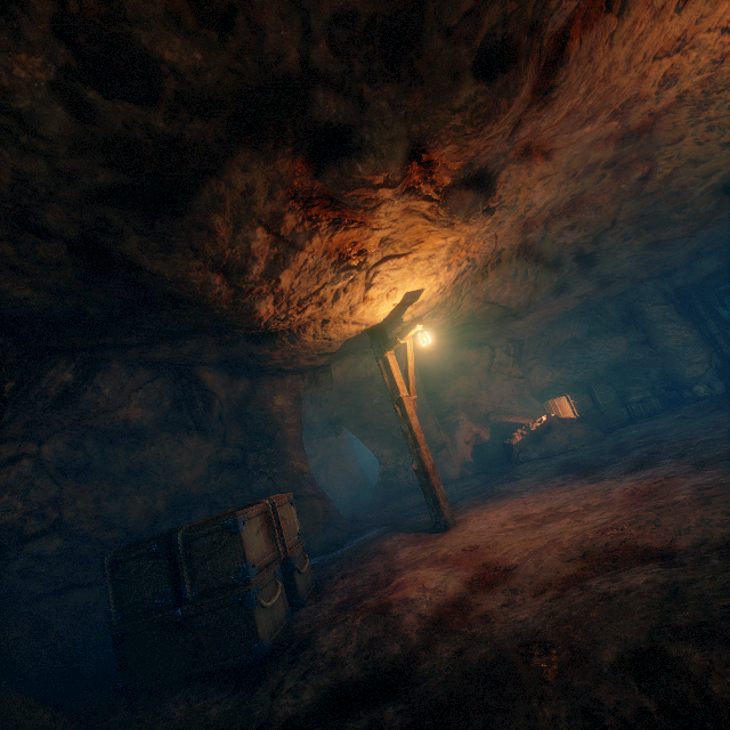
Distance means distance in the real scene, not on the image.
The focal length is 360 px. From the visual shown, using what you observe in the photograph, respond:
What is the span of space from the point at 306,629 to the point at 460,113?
6340mm

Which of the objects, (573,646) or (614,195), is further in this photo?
(614,195)

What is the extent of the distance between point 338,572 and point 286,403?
5.02m

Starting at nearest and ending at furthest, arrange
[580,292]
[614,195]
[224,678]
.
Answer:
[224,678] < [614,195] < [580,292]

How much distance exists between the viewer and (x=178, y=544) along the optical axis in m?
4.94

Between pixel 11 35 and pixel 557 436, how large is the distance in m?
15.1

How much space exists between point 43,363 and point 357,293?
17.3 feet

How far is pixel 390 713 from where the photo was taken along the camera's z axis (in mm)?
2746

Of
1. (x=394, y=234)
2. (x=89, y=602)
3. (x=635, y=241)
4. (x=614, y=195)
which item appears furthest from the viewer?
(x=635, y=241)

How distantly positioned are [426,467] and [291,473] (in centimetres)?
427

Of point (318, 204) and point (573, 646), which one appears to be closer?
point (573, 646)

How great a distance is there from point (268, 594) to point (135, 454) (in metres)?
5.25

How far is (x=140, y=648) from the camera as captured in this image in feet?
15.5

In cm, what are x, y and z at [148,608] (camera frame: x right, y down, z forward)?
(-285, 321, 482)

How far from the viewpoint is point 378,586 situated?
5.45 meters

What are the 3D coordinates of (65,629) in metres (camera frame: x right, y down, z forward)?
(-4.90, 4.32, 5.97)

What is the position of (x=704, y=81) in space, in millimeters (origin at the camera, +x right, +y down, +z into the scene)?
(4863, -4062, 5230)

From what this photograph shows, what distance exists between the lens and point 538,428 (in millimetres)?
14398

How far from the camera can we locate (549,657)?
2.70m

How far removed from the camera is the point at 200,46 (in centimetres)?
288

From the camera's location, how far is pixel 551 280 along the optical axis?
10.3 metres

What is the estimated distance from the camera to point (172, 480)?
856 centimetres
